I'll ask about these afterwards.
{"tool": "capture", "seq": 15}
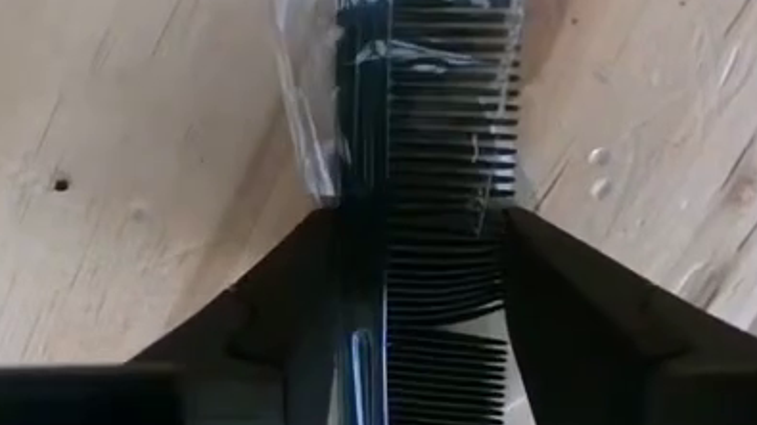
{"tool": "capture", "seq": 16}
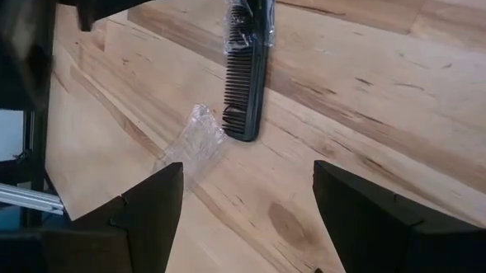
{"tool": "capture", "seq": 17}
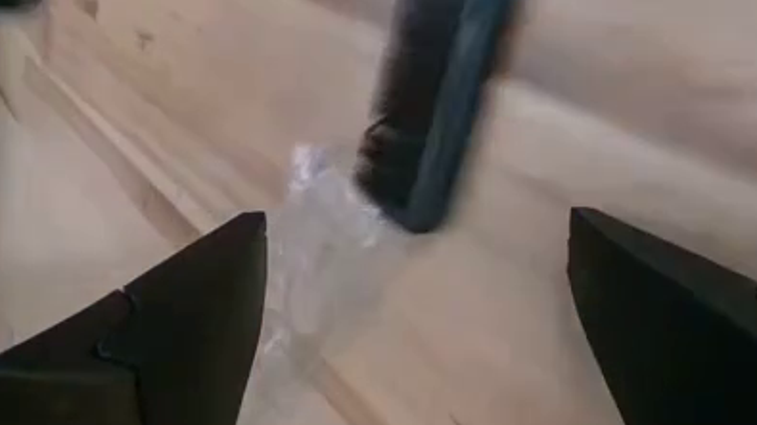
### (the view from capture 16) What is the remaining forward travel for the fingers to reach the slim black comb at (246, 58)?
About 6.8 cm along the axis.

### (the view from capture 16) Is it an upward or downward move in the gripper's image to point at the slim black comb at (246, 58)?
That's a move up.

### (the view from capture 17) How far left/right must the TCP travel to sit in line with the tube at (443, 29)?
I'd say 0.6 cm to the right.

